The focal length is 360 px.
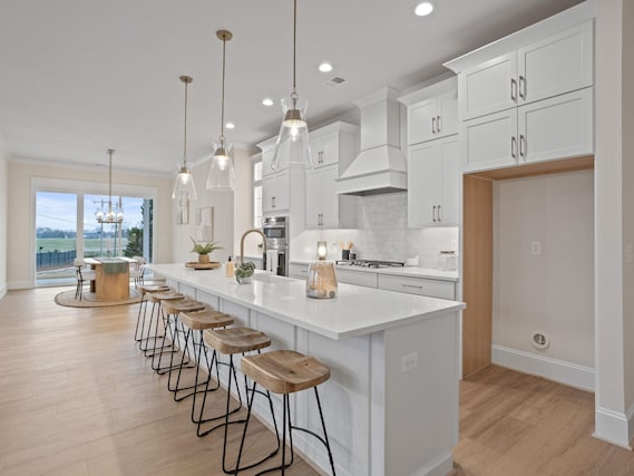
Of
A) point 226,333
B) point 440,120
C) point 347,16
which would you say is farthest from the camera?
point 440,120

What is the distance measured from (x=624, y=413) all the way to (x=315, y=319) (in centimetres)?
205

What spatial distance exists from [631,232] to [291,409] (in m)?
2.42

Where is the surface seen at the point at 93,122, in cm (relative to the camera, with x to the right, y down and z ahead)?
(-334, -173, 548)

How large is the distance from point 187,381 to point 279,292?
55.4 inches

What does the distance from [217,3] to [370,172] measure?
2.12 meters

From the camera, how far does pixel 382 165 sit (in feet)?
12.8

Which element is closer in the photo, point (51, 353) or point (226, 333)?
point (226, 333)

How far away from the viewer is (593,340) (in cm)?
291

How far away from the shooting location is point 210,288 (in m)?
2.62

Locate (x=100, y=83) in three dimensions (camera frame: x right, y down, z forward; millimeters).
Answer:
(-2368, -1699, 4026)

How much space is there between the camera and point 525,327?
3.32 m

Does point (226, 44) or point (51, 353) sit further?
point (51, 353)

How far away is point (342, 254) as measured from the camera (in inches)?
192

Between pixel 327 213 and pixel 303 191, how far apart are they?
0.69 m

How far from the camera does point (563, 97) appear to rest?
2.44 metres

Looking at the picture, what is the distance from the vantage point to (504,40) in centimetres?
270

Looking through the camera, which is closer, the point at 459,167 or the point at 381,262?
the point at 459,167

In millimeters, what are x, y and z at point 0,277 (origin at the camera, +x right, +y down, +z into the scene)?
(-6132, 755, 7146)

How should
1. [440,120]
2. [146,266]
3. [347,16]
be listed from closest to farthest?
[347,16] < [440,120] < [146,266]

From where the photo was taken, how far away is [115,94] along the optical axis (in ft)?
14.3

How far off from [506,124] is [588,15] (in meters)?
0.78

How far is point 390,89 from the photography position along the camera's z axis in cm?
398
